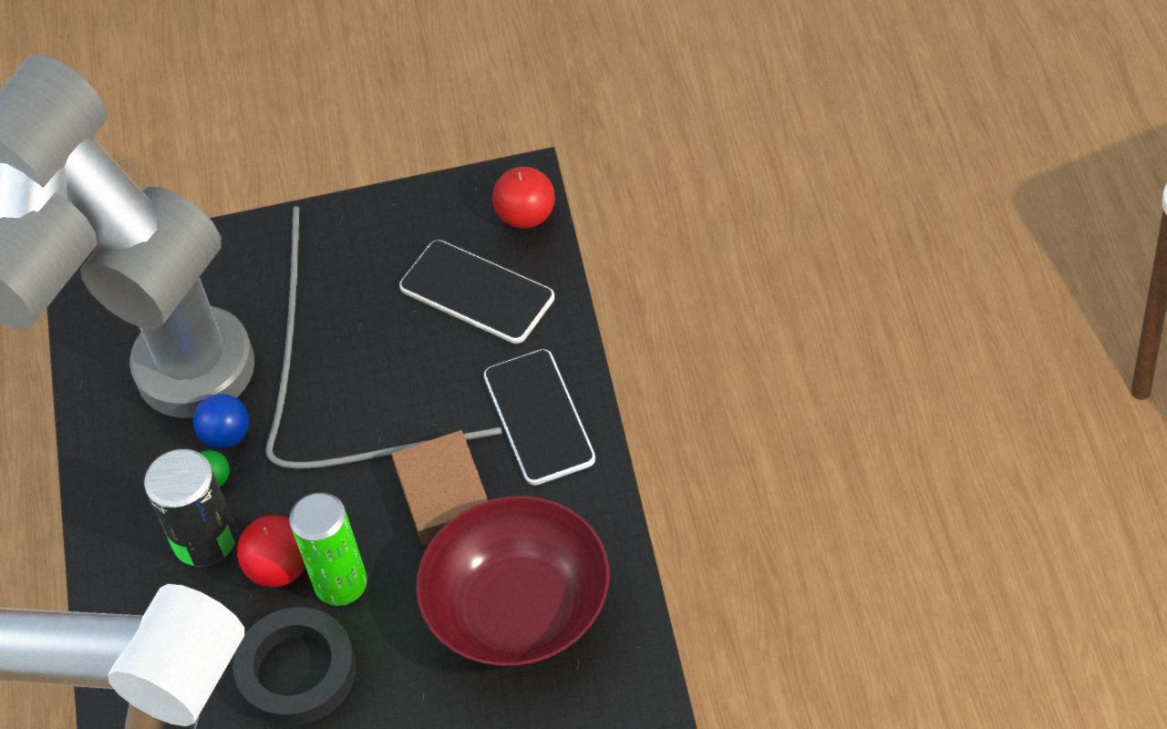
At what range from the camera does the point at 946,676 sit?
3167 mm

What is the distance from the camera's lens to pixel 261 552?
7.458 feet

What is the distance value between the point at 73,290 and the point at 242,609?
465mm

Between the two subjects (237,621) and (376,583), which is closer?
(237,621)

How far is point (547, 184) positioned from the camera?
8.272ft

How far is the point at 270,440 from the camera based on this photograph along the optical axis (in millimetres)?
2414

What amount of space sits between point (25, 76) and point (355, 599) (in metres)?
0.59

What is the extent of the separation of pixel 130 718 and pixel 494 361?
0.69 m

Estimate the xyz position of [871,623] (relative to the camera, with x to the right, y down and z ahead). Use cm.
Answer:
(39.6, 35.7, 322.3)

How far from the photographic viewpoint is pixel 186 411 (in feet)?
7.99

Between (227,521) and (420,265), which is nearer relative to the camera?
(227,521)

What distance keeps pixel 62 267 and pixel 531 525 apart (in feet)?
1.69

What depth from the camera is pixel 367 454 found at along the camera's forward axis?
2.39 m

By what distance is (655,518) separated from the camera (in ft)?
10.99

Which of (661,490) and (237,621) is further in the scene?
(661,490)

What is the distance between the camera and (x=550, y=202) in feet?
8.28

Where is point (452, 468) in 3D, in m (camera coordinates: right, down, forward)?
(-0.131, 0.105, 2.348)
